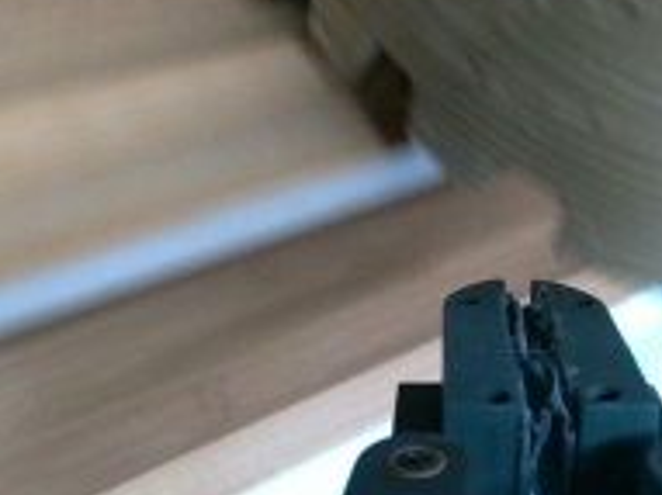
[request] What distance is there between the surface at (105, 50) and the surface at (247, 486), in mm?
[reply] 185 millimetres
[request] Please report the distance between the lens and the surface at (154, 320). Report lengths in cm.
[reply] 27.5 centimetres
